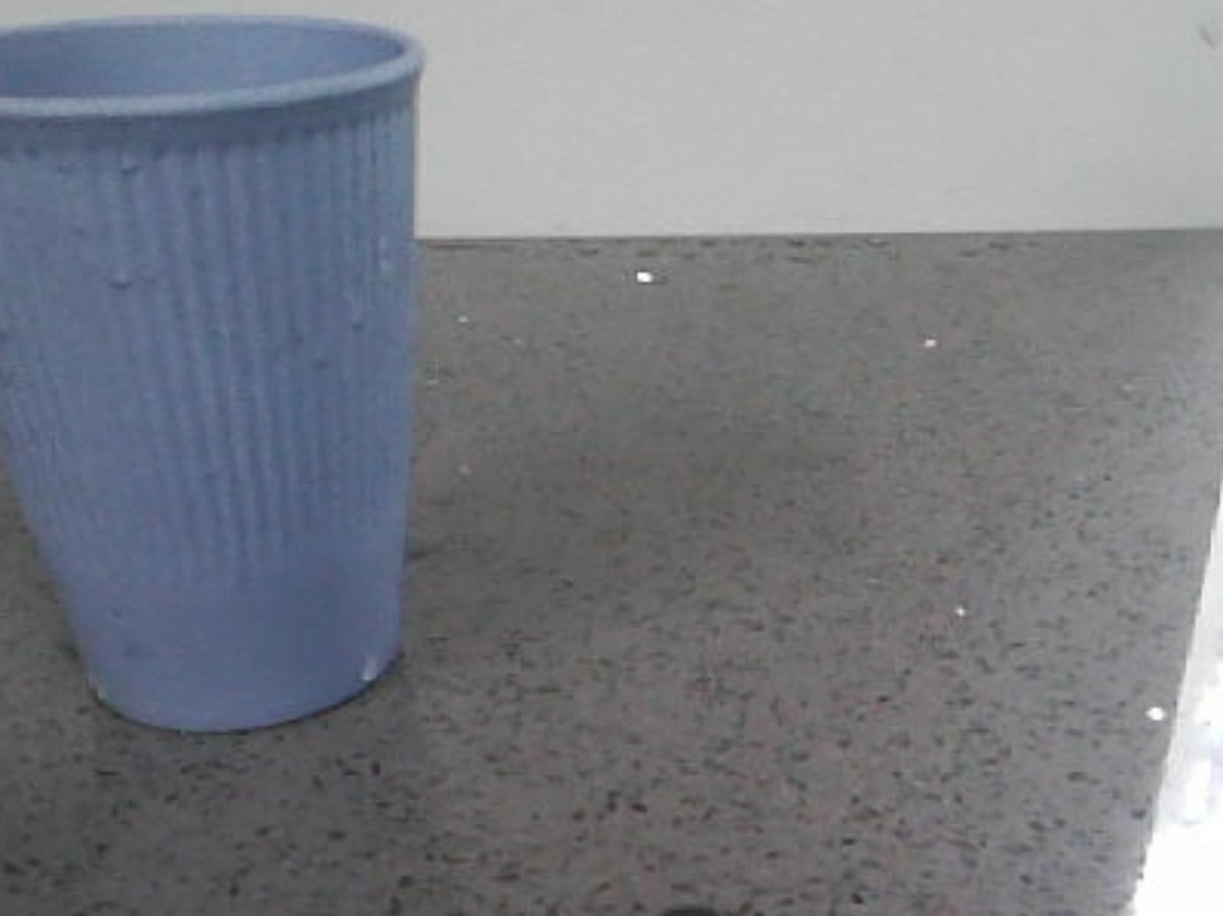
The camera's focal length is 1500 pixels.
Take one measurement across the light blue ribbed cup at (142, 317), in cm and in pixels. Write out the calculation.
True span ≈ 12.5 cm
Endpoints: (142, 19), (142, 721)
Span in the image = 721 - 19 = 702 px
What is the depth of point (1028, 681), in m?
0.276
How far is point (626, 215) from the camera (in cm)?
53.7
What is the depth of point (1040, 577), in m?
0.313
